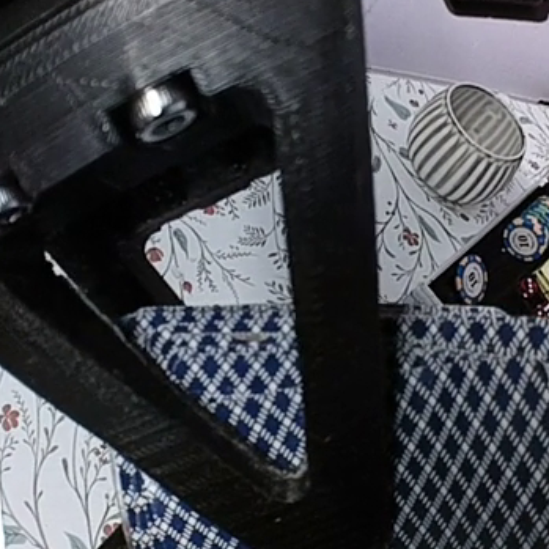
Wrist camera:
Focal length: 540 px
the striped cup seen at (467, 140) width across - 9.5 centimetres
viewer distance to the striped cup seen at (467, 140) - 40.6 centimetres
